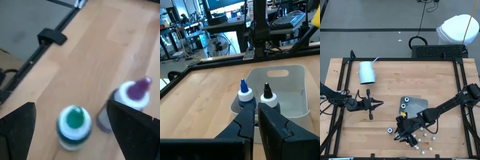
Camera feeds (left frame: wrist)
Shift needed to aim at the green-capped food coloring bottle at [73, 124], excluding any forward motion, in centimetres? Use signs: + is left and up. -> (0.0, -1.4)
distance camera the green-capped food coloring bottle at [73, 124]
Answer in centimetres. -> 11.1
